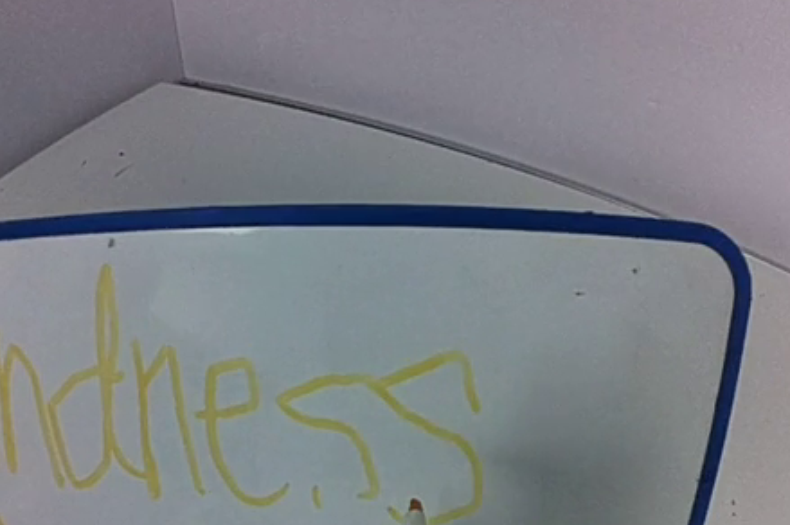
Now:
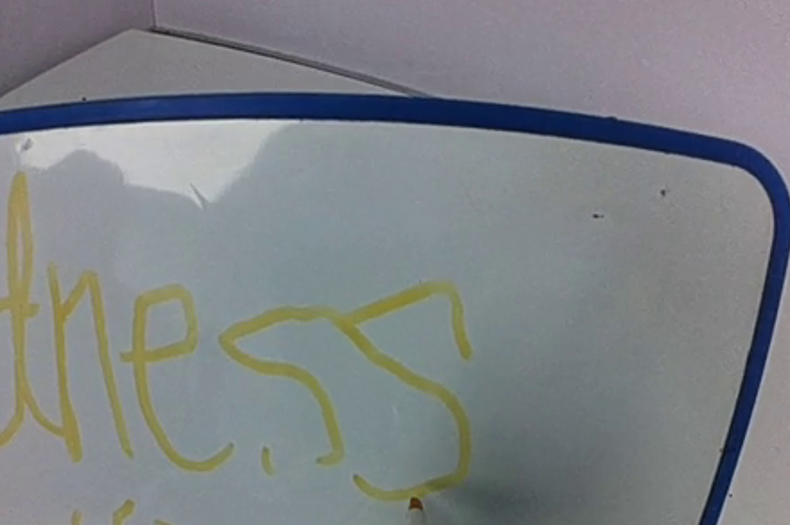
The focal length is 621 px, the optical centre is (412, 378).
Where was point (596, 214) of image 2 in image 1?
[578, 293]
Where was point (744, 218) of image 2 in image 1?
[707, 287]
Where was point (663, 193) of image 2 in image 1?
[635, 271]
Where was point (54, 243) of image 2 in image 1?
[137, 323]
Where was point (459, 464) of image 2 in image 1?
[475, 496]
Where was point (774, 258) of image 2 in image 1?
[736, 318]
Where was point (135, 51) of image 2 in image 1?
[168, 102]
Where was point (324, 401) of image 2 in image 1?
[364, 448]
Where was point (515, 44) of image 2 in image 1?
[529, 89]
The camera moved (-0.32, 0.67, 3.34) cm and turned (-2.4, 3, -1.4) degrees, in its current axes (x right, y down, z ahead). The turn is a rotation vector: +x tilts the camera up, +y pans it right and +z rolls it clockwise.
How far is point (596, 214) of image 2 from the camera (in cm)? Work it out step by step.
Same point in image 1: (578, 293)
Lens distortion: too large to triangulate
Depth by eye: about 12.4 cm
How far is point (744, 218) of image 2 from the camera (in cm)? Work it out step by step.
Same point in image 1: (707, 287)
Lens distortion: too large to triangulate
Depth by eye: about 12.4 cm
